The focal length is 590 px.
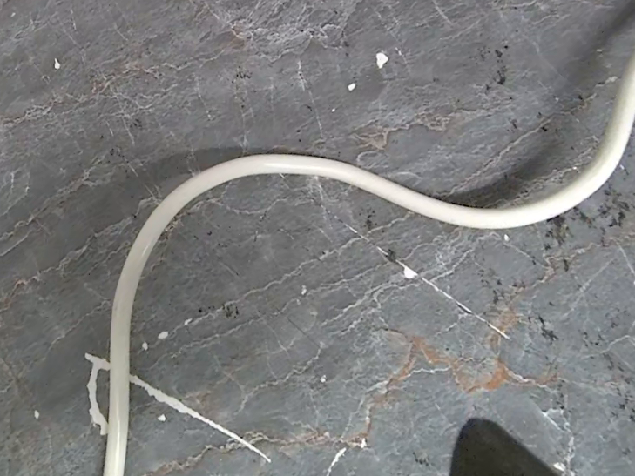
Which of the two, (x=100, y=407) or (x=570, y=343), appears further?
(x=570, y=343)

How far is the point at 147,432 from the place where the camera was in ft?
0.67

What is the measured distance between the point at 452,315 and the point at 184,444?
10.0 cm

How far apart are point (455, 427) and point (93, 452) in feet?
0.39

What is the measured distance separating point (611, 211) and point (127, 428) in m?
0.18

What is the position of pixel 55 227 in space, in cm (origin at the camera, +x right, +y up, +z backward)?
(-10.0, 0.3, -21.1)

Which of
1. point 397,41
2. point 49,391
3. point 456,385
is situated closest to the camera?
point 49,391

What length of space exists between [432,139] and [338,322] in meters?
0.07

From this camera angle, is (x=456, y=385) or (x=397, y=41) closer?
(x=456, y=385)

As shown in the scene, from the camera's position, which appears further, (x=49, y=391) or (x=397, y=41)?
(x=397, y=41)

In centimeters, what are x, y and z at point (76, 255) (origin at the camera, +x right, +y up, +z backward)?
(-9.0, -0.7, -21.0)

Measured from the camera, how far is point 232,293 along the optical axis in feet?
0.71

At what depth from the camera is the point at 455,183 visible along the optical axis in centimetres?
23.6

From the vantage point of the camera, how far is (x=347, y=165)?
8.87 inches

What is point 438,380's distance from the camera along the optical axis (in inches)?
8.75

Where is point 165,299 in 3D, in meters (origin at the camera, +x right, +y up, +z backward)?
(-0.056, -0.021, -0.213)

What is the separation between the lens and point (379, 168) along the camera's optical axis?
23.3 cm

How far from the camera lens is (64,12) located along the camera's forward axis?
8.88 inches

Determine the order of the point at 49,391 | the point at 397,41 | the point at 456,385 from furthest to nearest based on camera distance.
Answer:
the point at 397,41 → the point at 456,385 → the point at 49,391

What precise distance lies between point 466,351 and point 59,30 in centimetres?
19.3

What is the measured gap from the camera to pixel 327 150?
231 mm

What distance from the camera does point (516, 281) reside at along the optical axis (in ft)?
0.76

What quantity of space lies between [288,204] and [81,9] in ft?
0.39
